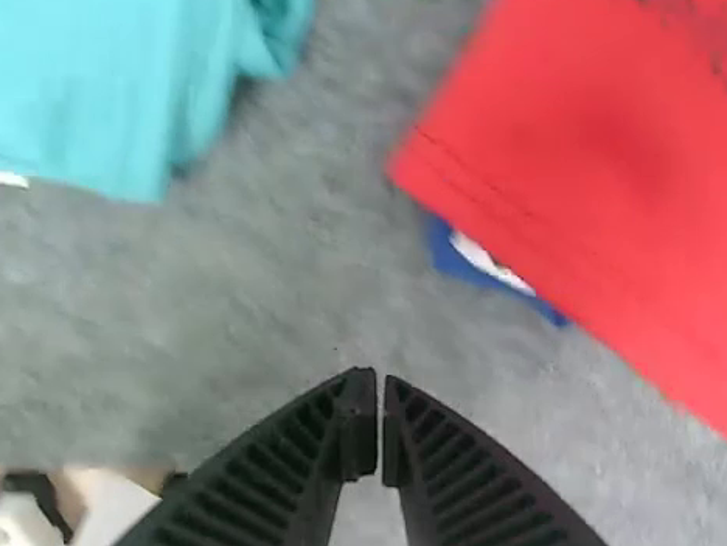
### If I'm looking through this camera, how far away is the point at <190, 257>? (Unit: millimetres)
Approximately 241 millimetres.

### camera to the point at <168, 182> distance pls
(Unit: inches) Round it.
Approximately 9 inches.

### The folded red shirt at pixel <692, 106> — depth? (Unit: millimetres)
Approximately 184 millimetres.

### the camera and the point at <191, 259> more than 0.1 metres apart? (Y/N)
Y.

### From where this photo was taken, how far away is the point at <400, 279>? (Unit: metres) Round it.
Approximately 0.25 metres.

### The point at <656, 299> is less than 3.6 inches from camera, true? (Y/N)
N.

